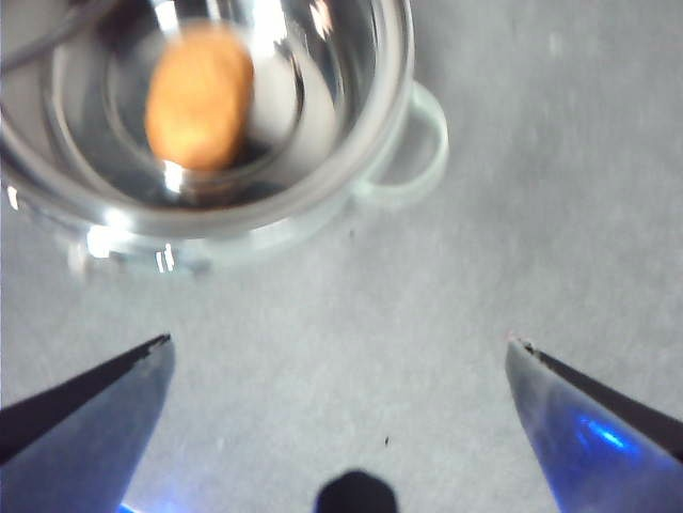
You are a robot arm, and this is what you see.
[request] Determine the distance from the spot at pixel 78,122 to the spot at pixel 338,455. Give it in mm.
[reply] 304
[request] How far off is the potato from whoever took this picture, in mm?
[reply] 294
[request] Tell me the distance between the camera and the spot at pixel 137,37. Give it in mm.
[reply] 353
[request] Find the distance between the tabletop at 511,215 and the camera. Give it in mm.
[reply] 418
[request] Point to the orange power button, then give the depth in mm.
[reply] Not in the image
